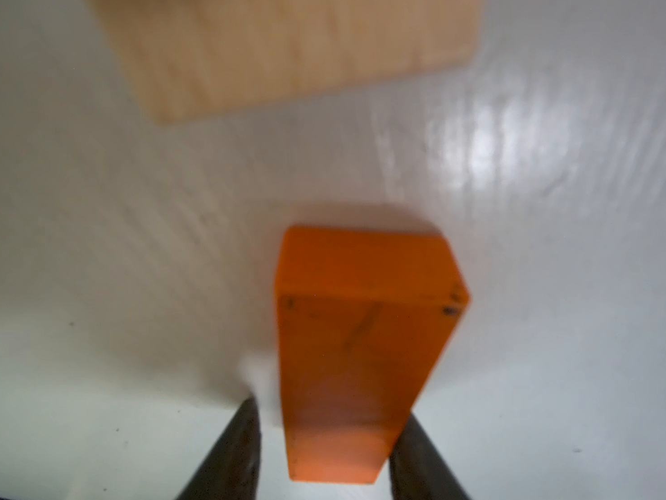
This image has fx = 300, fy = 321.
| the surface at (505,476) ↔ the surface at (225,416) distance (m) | 0.126 |
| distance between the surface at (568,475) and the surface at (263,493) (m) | 0.148 |
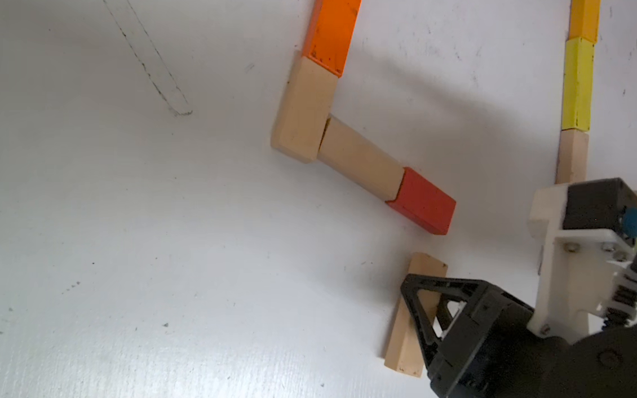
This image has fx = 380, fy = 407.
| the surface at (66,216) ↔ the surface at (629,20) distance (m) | 0.639 |
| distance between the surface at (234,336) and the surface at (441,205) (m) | 0.188 |
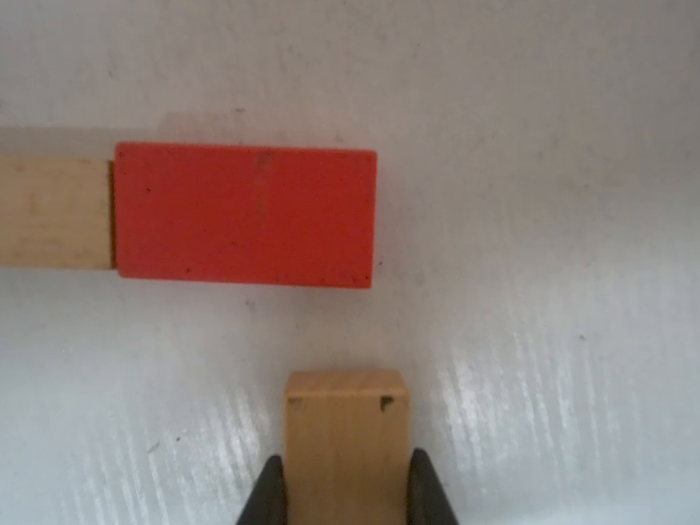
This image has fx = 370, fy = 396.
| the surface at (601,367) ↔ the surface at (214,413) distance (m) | 0.108 |
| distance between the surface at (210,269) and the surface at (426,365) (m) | 0.064 |
